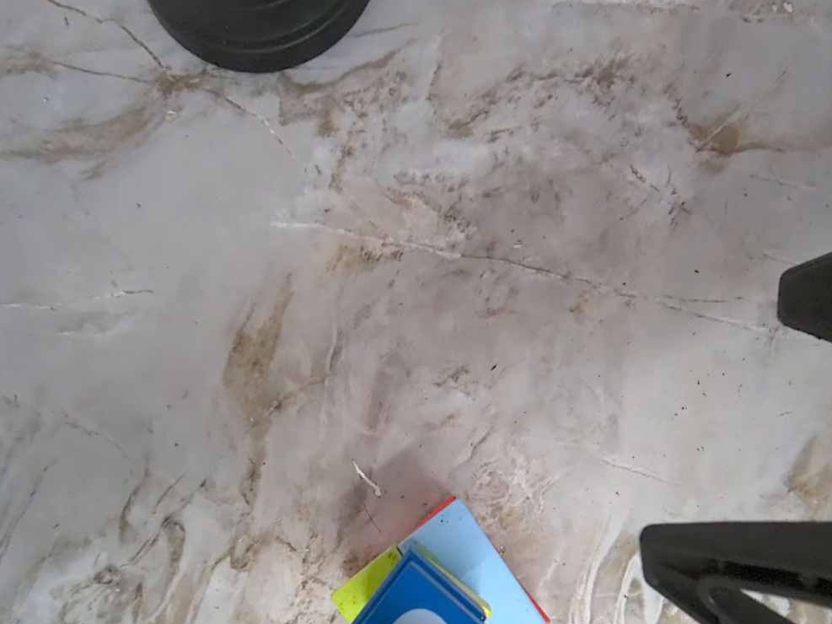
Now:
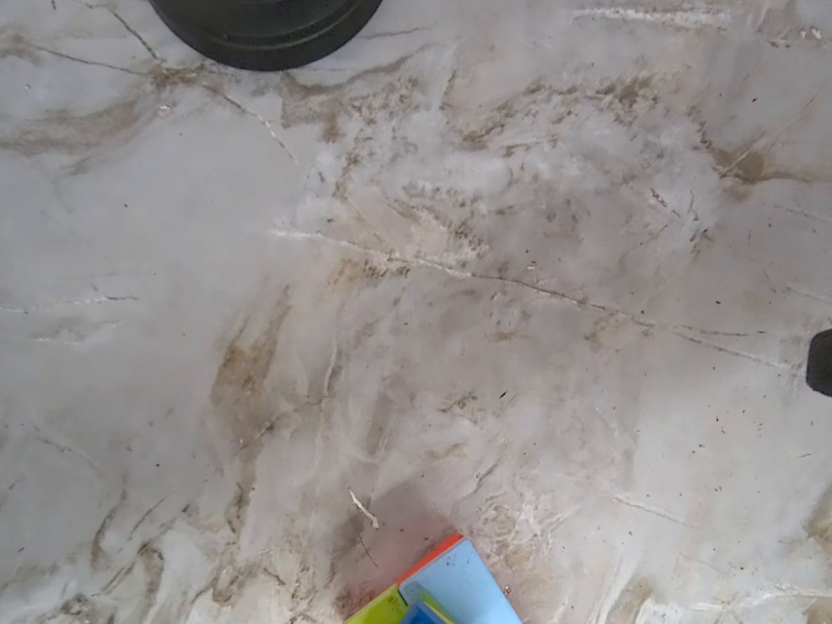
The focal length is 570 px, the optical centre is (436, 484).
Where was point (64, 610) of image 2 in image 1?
[96, 580]
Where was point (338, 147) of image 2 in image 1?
[333, 140]
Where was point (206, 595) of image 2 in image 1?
[224, 563]
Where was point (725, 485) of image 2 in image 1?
[707, 445]
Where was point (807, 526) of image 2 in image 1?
[787, 481]
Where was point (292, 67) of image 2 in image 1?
[288, 68]
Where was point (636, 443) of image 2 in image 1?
[620, 408]
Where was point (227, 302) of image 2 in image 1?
[234, 291]
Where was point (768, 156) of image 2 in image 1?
[742, 128]
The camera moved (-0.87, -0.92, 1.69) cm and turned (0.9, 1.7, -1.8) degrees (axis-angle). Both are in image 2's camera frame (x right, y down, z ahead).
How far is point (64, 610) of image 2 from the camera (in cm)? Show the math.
In image 1: (96, 580)
Lens distortion: small, but non-square pixels can throw off triangulation
Depth by eye ≈ 23.6 cm
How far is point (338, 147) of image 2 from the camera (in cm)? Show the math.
In image 1: (333, 140)
Lens distortion: small, but non-square pixels can throw off triangulation
Depth by eye ≈ 24.5 cm
